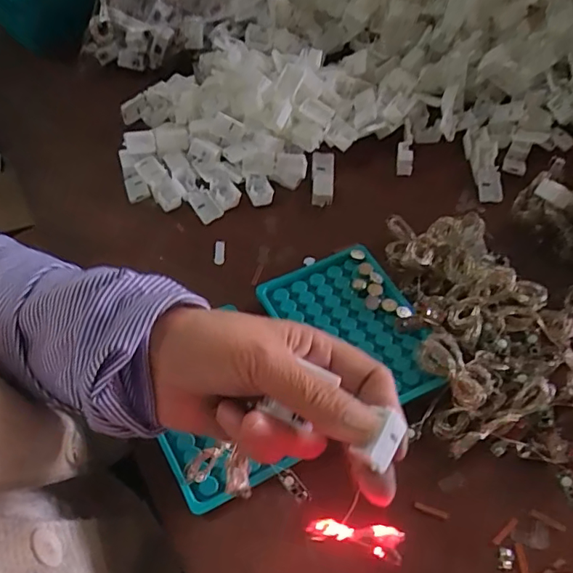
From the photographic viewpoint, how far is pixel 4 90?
646mm

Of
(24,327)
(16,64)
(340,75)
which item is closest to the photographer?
(24,327)

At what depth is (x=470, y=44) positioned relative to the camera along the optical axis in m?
0.558

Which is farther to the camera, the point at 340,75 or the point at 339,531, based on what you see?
the point at 340,75

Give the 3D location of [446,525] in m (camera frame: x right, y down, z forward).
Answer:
(0.102, 0.154, 0.306)

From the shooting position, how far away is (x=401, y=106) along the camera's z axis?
521 mm

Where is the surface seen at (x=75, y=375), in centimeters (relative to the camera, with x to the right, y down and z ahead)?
(-10.5, 4.6, 24.2)

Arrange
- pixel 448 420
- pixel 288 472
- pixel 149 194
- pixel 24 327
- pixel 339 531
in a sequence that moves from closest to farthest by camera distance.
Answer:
1. pixel 339 531
2. pixel 24 327
3. pixel 288 472
4. pixel 448 420
5. pixel 149 194

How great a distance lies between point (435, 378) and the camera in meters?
0.349

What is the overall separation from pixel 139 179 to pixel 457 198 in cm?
28.3

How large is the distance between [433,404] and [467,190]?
23.1cm

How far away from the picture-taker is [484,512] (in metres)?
0.312

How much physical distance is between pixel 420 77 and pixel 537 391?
0.335 m

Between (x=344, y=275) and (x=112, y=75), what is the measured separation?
364 mm

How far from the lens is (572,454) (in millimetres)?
328

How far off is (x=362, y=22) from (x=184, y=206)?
28.3 centimetres

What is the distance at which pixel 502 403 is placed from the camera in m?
0.349

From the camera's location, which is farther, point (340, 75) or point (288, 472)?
point (340, 75)

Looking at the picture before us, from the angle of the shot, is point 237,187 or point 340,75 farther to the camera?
point 340,75

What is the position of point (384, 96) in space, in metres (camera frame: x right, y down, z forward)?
(0.088, -0.166, 0.523)

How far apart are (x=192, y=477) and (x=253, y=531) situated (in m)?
0.052

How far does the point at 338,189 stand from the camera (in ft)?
1.596

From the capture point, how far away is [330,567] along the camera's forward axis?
29.0 cm
